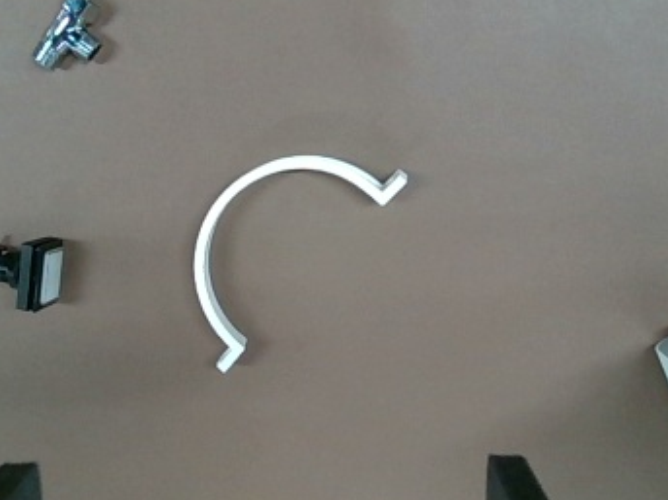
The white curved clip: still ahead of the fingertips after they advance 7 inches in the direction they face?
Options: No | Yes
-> Yes
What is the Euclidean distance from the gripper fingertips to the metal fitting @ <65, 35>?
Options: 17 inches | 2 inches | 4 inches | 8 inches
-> 17 inches
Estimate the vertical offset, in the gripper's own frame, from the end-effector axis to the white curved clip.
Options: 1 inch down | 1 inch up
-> 1 inch up
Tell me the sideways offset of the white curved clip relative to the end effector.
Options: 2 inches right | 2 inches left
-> 2 inches right
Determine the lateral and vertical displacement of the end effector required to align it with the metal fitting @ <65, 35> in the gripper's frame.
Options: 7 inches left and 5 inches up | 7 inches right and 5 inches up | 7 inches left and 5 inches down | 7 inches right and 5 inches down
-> 7 inches left and 5 inches up
